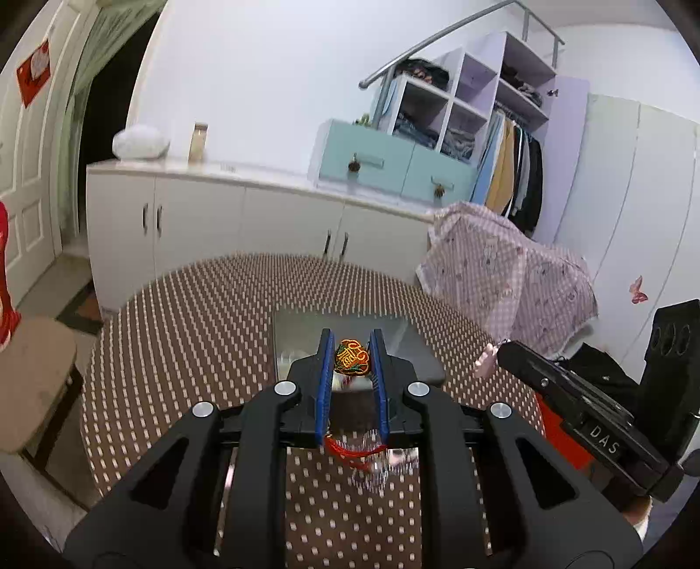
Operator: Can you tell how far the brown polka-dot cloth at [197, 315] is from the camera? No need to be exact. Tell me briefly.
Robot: 287mm.
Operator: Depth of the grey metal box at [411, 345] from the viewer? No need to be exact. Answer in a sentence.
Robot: It's about 242mm away.
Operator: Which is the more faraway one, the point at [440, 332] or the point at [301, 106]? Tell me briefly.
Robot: Looks like the point at [301, 106].
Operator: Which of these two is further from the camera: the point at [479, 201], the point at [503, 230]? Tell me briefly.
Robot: Farther: the point at [479, 201]
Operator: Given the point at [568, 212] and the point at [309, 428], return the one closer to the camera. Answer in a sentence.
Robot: That would be the point at [309, 428].
